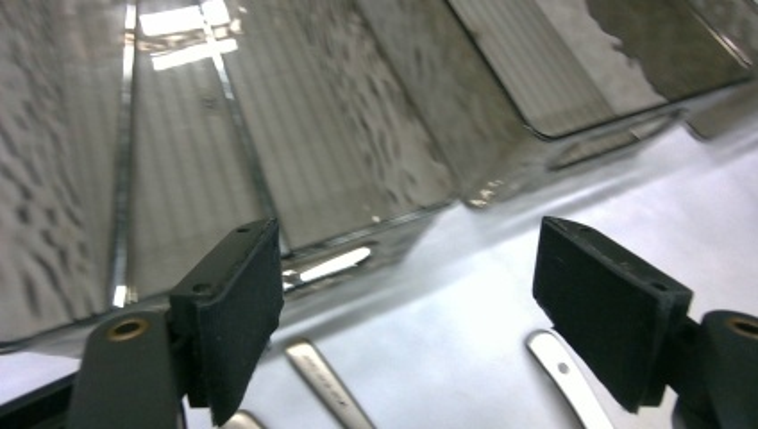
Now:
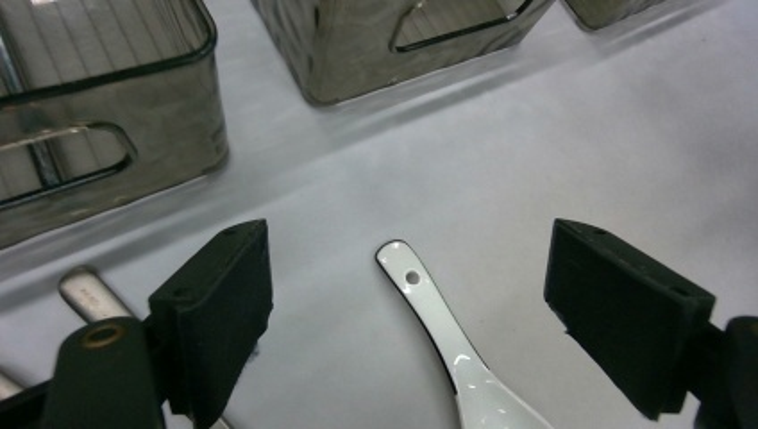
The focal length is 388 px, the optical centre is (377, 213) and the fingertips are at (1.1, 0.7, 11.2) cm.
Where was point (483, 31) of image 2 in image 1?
[618, 150]
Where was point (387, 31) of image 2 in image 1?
[551, 160]
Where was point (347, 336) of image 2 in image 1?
[506, 416]
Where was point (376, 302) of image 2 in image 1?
[528, 385]
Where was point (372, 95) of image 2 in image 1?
[517, 199]
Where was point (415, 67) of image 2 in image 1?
[556, 177]
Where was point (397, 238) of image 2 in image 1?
[544, 328]
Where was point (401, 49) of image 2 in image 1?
[552, 168]
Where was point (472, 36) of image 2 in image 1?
[608, 155]
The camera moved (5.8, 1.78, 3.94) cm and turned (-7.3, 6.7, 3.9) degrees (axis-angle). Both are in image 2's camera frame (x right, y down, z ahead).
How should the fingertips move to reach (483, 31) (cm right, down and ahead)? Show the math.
In image 1: (618, 150)
Lens distortion: small
Without the rotation = (618, 150) rotated by (7.3, -6.7, -3.9) degrees = (559, 89)
Shift in x = 559 − 483 = 76 px
Pixels from centre = 559 − 377 = 182 px
Depth = (focal length × move right − pixels from centre × move ahead) / shift = (388 × 5.8 − 182 × 3.94) / 76 = (2250.4 − 717.08) / 76 = 1533.32 / 76 = 20.2 cm
Right of the camera = (x − centre x) × depth / focal length = (483 − 377) × 20.2 / 388 = 5.5 cm
Down from the camera = (y − centre y) × depth / focal length = (31 − 213) × 20.2 / 388 = -9.5 cm
Offset = (right, down, depth) − fingertips = (5.5, -9.5, 20.2) − (1.1, 0.7, 11.2) = (4.4, -10.2, 9.0) cm
Would closing now pinch that exact spot? no
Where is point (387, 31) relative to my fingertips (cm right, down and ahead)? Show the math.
In image 1: (551, 160)
Lens distortion: small
Without the rotation = (551, 160) rotated by (7.3, -6.7, -3.9) degrees = (497, 102)
Shift in x = 497 − 387 = 110 px
Pixels from centre = 497 − 377 = 120 px
Depth = (focal length × move right − pixels from centre × move ahead) / shift = (388 × 5.8 − 120 × 3.94) / 110 = (2250.4 − 472.8) / 110 = 1777.6 / 110 = 16.2 cm
Right of the camera = (x − centre x) × depth / focal length = (387 − 377) × 16.2 / 388 = 0.4 cm
Down from the camera = (y − centre y) × depth / focal length = (31 − 213) × 16.2 / 388 = -7.6 cm
Offset = (right, down, depth) − fingertips = (0.4, -7.6, 16.2) − (1.1, 0.7, 11.2) = (-0.7, -8.3, 5.0) cm
Would closing now pinch that exact spot? no
